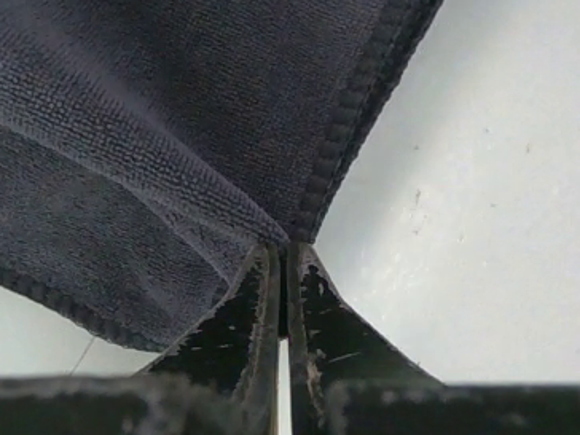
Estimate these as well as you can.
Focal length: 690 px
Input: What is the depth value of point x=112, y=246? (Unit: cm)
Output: around 19.6 cm
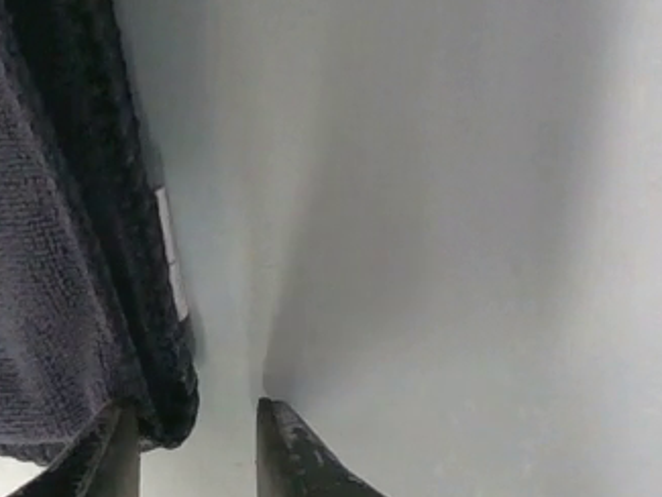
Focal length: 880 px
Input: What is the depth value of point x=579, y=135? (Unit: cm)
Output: around 11.5 cm
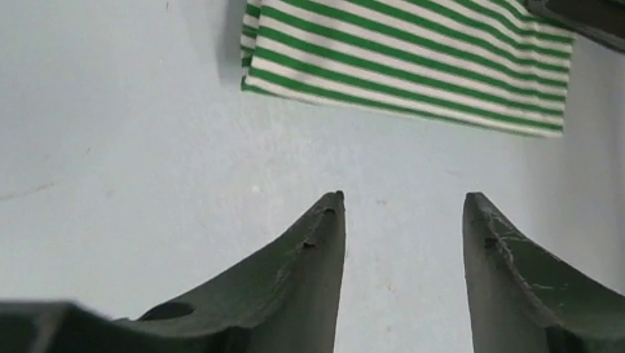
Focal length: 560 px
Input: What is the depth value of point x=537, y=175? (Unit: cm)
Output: around 38.4 cm
